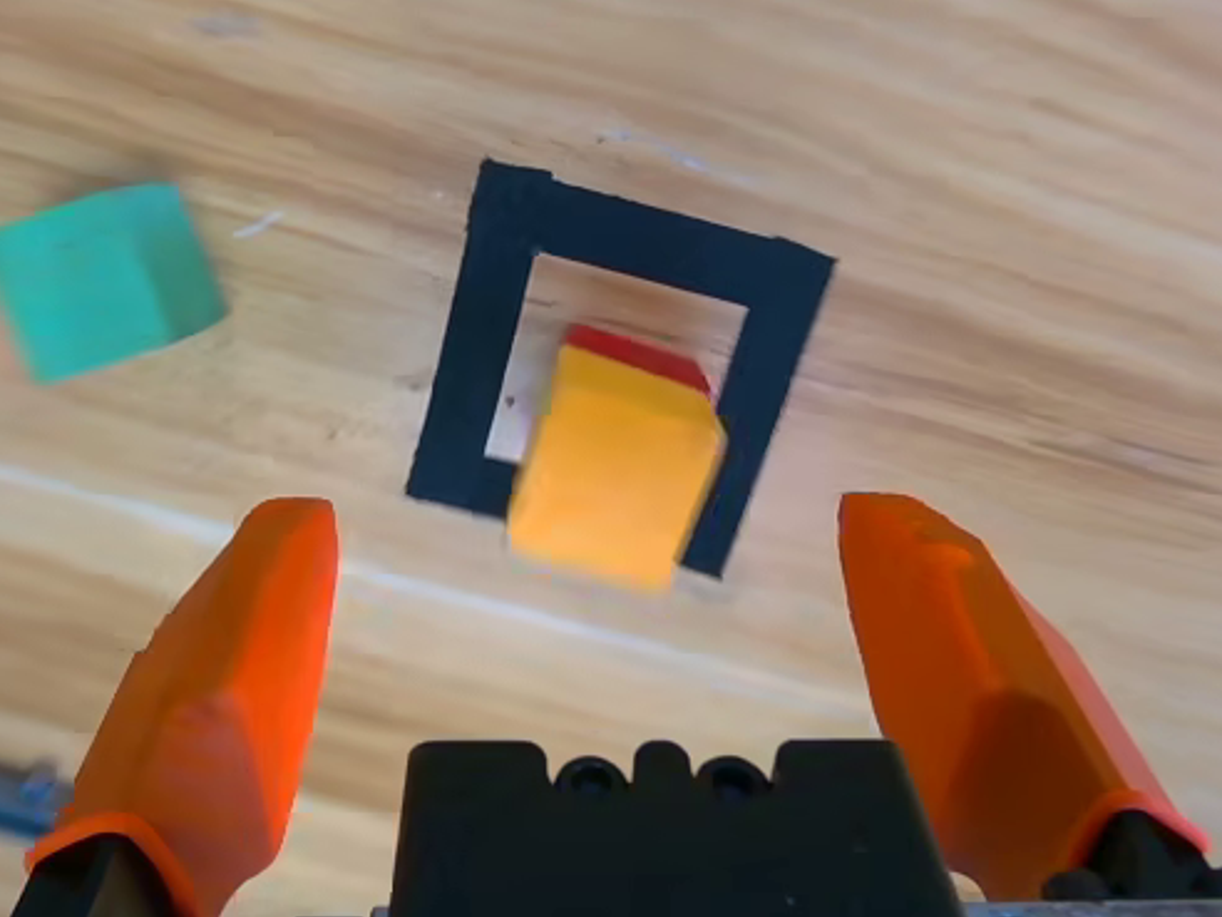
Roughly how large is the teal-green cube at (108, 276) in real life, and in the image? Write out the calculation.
True size ≈ 5.3 cm
Edge pixels: (7, 314), (198, 244)
Size in the image = √((198 − 7)² + (314 − 244)²) = 203 px
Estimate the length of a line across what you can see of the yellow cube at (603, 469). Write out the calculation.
True size ≈ 3.9 cm
Edge pixels: (533, 445), (702, 504)
Size in the image = √((702 − 533)² + (504 − 445)²) = 179 px
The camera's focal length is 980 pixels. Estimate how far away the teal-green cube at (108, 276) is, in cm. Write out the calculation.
Distance from the camera = focal length × true size ÷ size in the image = 980 × 5.3 ÷ 203 = 25.6 cm
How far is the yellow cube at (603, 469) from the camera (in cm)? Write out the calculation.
Distance from the camera = focal length × true size ÷ size in the image = 980 × 3.9 ÷ 179 = 21.4 cm
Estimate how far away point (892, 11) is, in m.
0.25
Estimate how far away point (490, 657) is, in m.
0.32
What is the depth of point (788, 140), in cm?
26.2
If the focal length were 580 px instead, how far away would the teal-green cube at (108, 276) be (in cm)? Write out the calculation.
Distance from the camera = focal length × true size ÷ size in the image = 580 × 5.3 ÷ 203 = 15.1 cm
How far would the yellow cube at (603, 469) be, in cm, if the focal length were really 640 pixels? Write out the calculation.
Distance from the camera = focal length × true size ÷ size in the image = 640 × 3.9 ÷ 179 = 13.9 cm
